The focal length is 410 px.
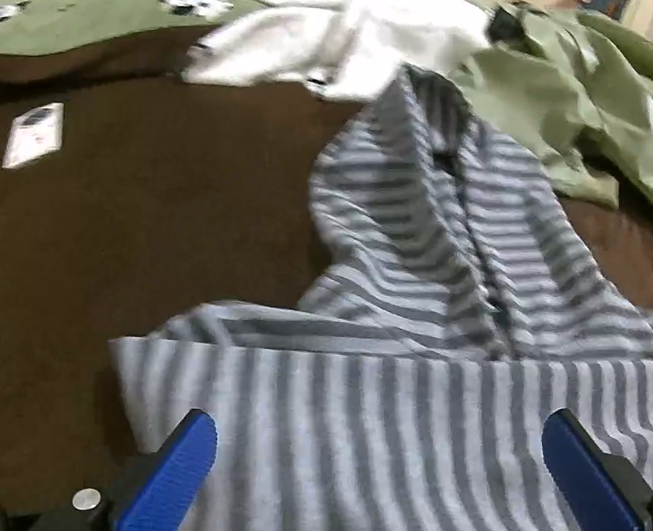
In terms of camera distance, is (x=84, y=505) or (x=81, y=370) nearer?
(x=84, y=505)

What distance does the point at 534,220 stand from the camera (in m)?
0.35

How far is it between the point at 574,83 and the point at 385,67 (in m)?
0.26

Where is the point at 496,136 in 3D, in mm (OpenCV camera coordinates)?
(170, -136, 382)

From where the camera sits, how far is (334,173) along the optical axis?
0.36m

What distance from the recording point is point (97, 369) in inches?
9.14

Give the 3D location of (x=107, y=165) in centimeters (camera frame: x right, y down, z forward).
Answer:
(-23.6, -10.9, 38.8)

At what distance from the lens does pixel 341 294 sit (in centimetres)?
25.2

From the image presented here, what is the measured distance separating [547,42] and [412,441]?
57.6 centimetres

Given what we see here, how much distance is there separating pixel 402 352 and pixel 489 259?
0.410ft

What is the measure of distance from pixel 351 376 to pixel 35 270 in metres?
0.28

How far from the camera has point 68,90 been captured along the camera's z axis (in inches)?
20.94

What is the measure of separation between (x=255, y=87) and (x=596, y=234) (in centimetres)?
47.0

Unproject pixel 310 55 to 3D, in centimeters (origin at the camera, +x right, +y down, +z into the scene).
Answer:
(-3.0, -30.0, 53.6)

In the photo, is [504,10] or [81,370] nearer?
[81,370]

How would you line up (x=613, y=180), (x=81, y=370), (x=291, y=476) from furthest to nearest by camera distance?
(x=613, y=180) → (x=81, y=370) → (x=291, y=476)

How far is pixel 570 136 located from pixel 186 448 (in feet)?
1.71

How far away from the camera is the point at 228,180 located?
376 millimetres

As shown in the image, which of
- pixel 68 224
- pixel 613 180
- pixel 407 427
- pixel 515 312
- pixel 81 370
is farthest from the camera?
pixel 613 180

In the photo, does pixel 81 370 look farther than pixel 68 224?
No

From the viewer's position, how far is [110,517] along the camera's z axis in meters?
0.06

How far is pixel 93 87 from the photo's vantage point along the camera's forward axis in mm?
536

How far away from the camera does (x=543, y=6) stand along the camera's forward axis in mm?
1635
